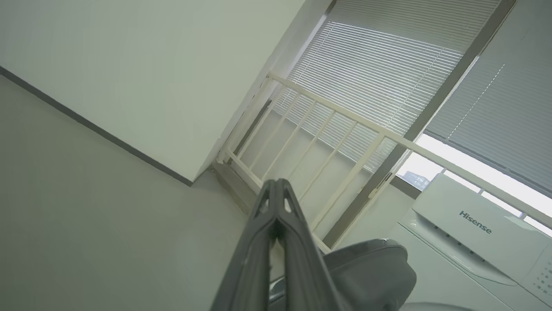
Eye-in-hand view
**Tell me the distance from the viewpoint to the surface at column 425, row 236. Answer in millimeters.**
421 mm

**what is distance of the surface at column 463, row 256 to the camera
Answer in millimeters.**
383 mm

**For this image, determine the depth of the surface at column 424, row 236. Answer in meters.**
0.421 m

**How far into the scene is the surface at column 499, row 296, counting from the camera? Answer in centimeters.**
34.2 cm

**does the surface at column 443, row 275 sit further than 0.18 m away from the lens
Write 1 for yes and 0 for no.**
1

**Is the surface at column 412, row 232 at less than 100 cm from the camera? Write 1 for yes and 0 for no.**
1

